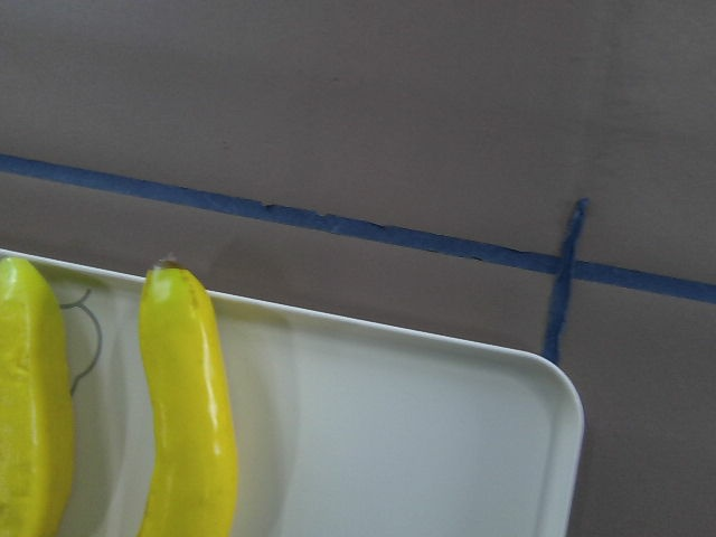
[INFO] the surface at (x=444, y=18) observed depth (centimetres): 28.2
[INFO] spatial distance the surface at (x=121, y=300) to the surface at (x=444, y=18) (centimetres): 22.8
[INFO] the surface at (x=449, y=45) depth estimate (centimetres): 28.0
